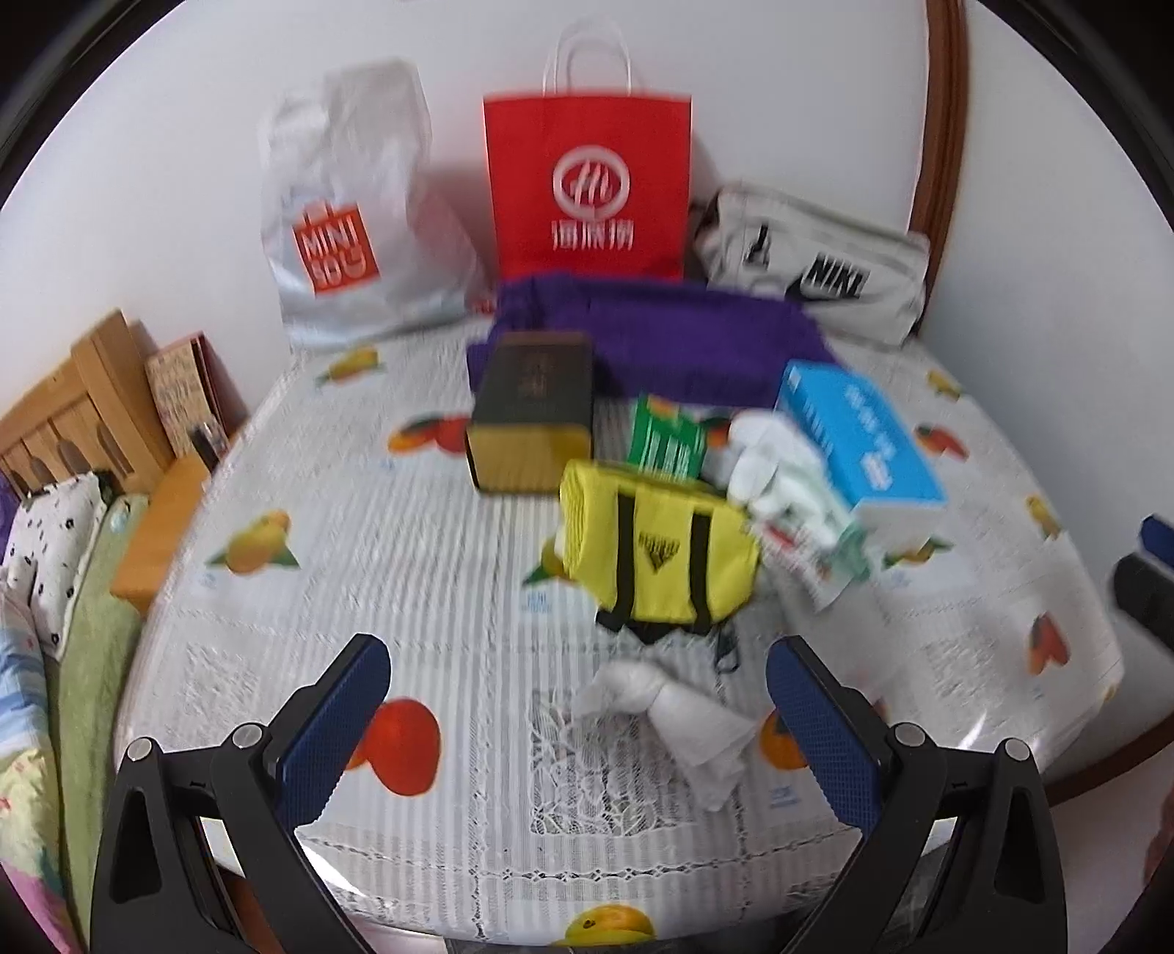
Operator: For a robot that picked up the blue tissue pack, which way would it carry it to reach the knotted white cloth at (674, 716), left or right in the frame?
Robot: Left
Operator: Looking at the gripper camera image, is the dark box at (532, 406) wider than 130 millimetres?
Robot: No
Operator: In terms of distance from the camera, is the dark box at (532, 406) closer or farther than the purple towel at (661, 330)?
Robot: Closer
